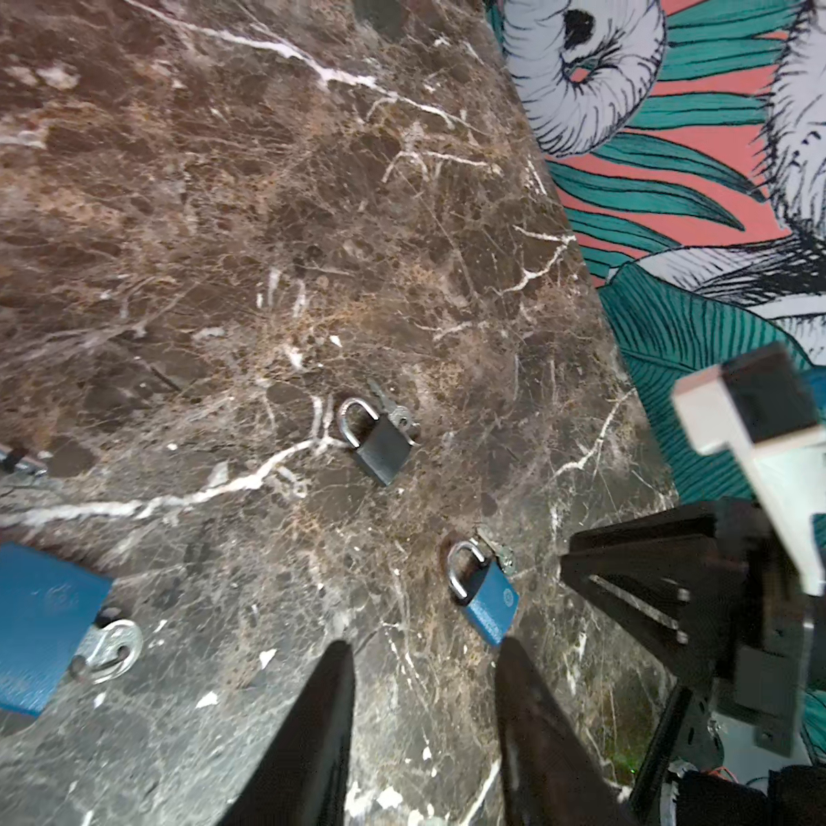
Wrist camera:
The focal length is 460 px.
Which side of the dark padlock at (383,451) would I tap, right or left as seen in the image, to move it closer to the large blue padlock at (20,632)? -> right
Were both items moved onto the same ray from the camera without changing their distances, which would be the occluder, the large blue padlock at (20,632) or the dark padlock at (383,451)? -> the large blue padlock
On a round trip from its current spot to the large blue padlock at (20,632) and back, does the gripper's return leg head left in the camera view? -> no
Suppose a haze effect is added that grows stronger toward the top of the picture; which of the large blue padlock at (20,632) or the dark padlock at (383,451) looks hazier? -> the dark padlock
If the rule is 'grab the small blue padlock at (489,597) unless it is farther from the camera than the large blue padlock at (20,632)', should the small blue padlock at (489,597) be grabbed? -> no
